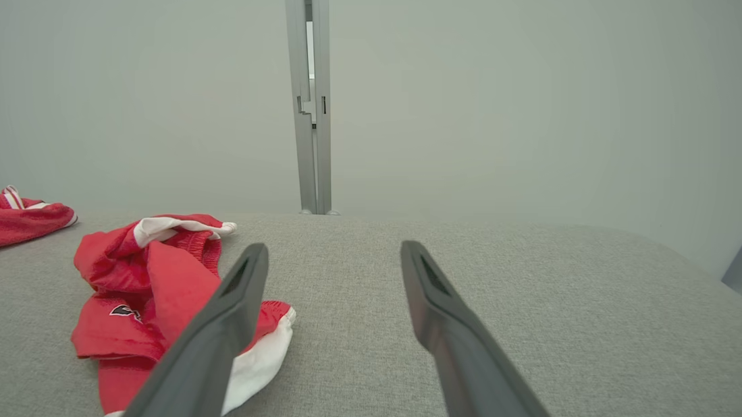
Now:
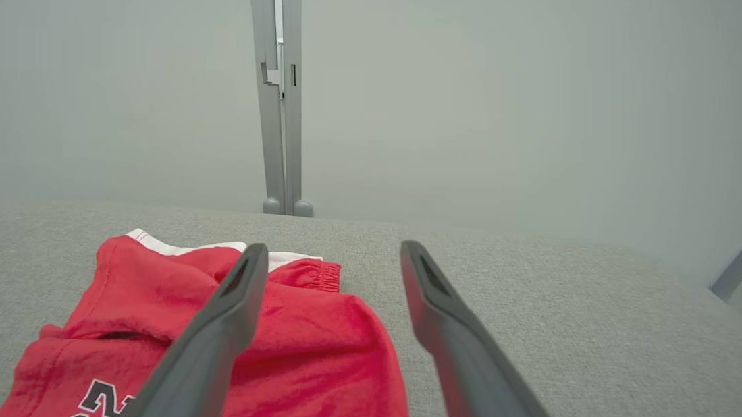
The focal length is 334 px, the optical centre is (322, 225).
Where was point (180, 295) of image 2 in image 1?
hidden
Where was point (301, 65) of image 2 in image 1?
[330, 94]
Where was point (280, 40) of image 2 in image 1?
[312, 76]
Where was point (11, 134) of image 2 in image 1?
[85, 163]
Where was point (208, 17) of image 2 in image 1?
[254, 62]
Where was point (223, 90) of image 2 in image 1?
[264, 119]
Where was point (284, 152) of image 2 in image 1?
[316, 169]
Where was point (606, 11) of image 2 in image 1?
[587, 36]
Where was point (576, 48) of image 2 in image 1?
[564, 69]
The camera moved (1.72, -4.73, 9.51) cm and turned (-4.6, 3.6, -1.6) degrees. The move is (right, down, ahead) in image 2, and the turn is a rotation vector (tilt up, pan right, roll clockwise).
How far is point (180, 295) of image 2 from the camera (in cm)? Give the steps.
Same point in image 1: hidden, so can't triangulate
Depth ≈ 22.8 cm
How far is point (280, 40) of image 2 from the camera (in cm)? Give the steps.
Same point in image 1: (312, 76)
Lens distortion: small
Without the rotation = (312, 76) rotated by (4.6, -3.6, 1.6) degrees = (295, 41)
Shift in x = 295 - 280 = 15 px
Pixels from centre = 295 - 322 = -27 px
Depth = (focal length · move right - pixels from centre · move ahead) / shift = (334 · 1.72 - (-27) · 9.51) / 15 = (574.48 - (-256.77)) / 15 = 831.25 / 15 = 55.4 cm
